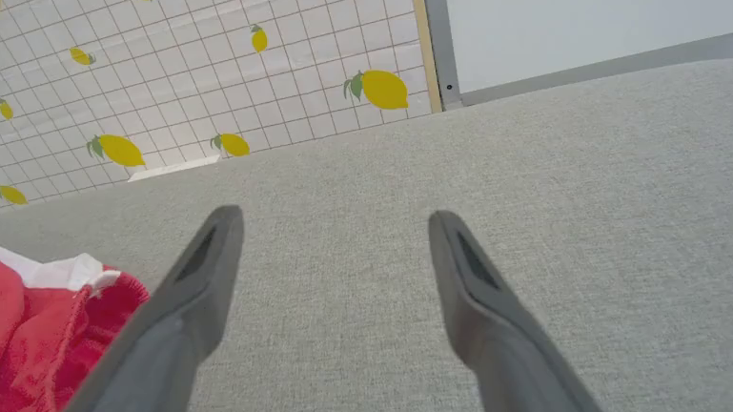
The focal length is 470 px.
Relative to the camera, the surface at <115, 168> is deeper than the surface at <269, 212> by 669 mm.
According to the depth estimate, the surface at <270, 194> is 357 mm from the camera.
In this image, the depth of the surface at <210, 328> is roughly 86 mm.
